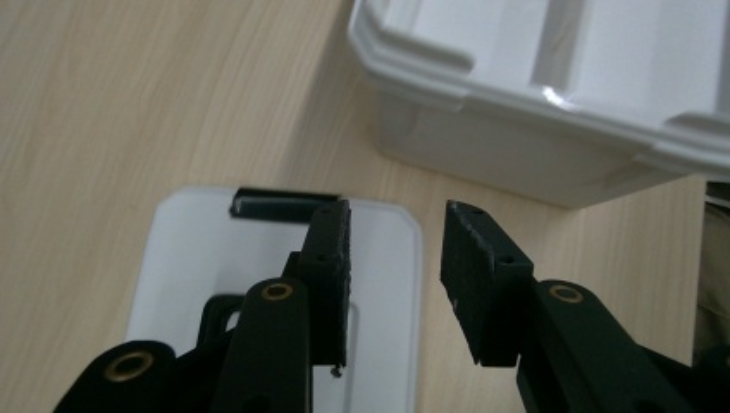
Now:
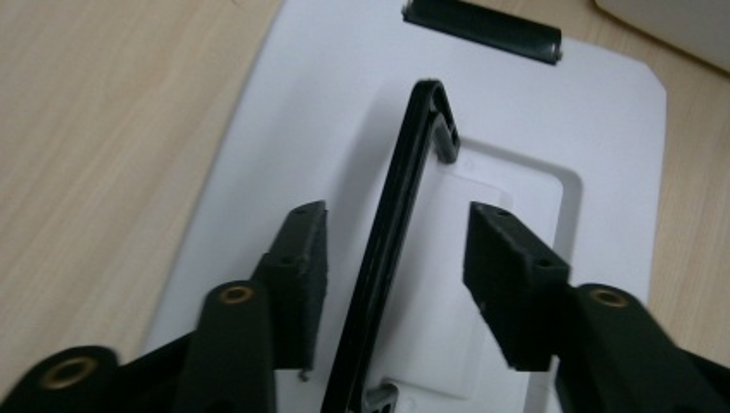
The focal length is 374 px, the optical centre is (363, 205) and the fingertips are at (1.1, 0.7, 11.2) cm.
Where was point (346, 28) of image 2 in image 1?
[196, 233]
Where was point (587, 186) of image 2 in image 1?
[362, 311]
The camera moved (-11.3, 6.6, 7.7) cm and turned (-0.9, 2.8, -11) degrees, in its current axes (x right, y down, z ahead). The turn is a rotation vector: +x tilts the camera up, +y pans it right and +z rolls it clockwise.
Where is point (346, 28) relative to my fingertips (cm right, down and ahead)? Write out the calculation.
In image 1: (196, 233)
Lens distortion: small
With the camera's turn undone = (196, 233) rotated by (0.9, -2.8, 11) degrees = (172, 193)
Parallax in x = 172 - 346 = -174 px
Pixels from centre = 172 - 363 = -191 px
Depth = (focal length * move right - pixels from centre * move ahead) / parallax = (374 * (-11.3) - (-191) * 7.7) / (-174) = (-4226.2 - (-1470.7)) / (-174) = -2755.5 / (-174) = 15.8 cm
Right of the camera = (x - centre x) * depth / focal length = (346 - 363) * 15.8 / 374 = -0.7 cm
Down from the camera = (y - centre y) * depth / focal length = (28 - 205) * 15.8 / 374 = -7.5 cm
Offset = (right, down, depth) - fingertips = (-0.7, -7.5, 15.8) - (1.1, 0.7, 11.2) = (-1.8, -8.2, 4.6) cm
Between the fingers? no
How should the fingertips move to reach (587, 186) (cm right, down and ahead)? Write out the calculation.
In image 1: (362, 311)
Lens distortion: small
With the camera's turn undone = (362, 311) rotated by (0.9, -2.8, 11) degrees = (324, 301)
Parallax in x = 324 - 587 = -263 px
Pixels from centre = 324 - 363 = -39 px
Depth = (focal length * move right - pixels from centre * move ahead) / parallax = (374 * (-11.3) - (-39) * 7.7) / (-263) = (-4226.2 - (-300.3)) / (-263) = -3925.9 / (-263) = 14.9 cm
Right of the camera = (x - centre x) * depth / focal length = (587 - 363) * 14.9 / 374 = 8.9 cm
Down from the camera = (y - centre y) * depth / focal length = (186 - 205) * 14.9 / 374 = -0.8 cm
Offset = (right, down, depth) - fingertips = (8.9, -0.8, 14.9) - (1.1, 0.7, 11.2) = (7.8, -1.5, 3.7) cm
Between the fingers? no
